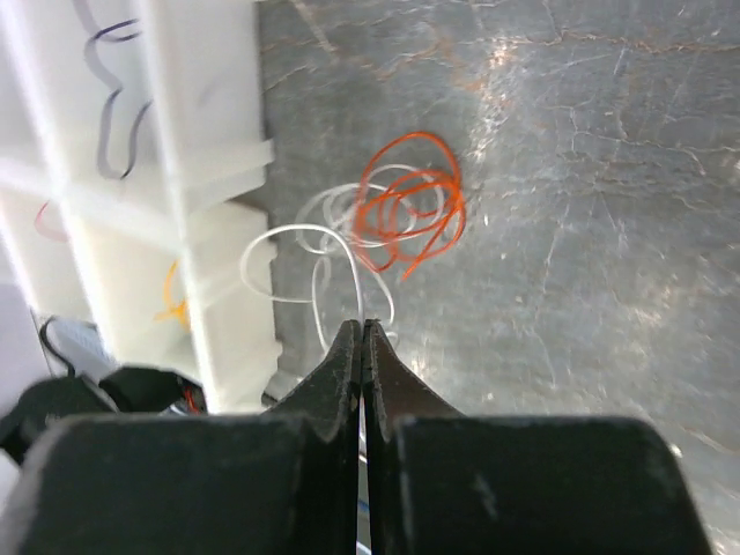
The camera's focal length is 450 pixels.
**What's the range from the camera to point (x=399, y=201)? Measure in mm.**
260 mm

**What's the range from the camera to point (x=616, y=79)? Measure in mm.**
184 mm

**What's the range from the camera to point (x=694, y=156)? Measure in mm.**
181 mm

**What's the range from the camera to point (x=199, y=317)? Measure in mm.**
276 mm

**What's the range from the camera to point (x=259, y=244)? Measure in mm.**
314 mm

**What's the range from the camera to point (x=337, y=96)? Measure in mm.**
253 mm

